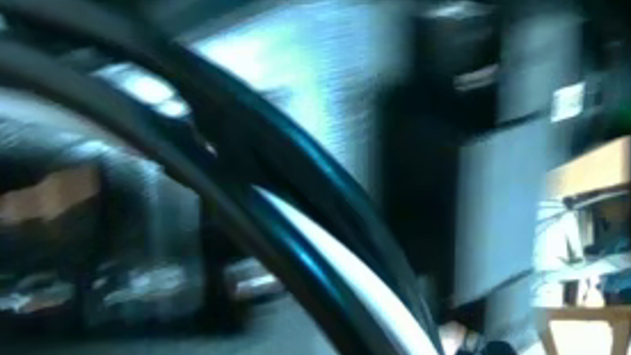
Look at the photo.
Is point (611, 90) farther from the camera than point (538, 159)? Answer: yes
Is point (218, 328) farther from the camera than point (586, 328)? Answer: no
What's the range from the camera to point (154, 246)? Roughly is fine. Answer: About 10 cm.
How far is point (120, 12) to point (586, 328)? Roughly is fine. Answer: That's roughly 228 cm.
